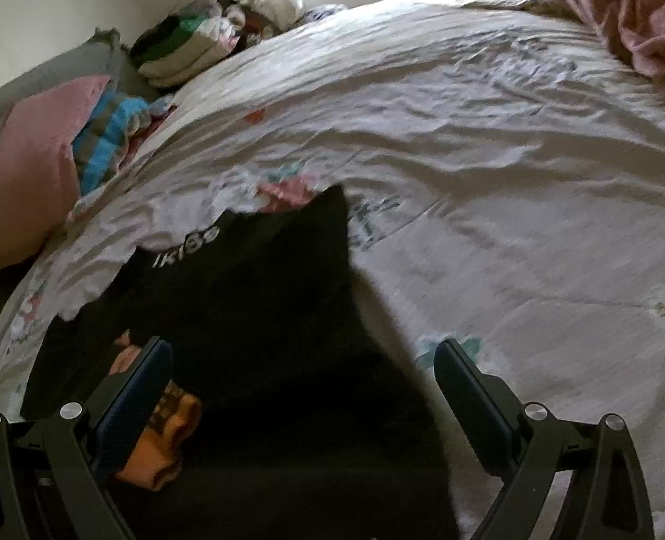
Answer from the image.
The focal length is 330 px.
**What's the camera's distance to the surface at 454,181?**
About 10.1 inches from the camera.

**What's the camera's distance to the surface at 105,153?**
About 24.9 inches from the camera.

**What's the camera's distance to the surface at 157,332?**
About 10.3 inches from the camera.

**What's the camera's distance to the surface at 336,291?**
About 8.6 inches from the camera.

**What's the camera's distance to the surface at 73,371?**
About 10.6 inches from the camera.

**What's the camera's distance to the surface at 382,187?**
About 11.5 inches from the camera.

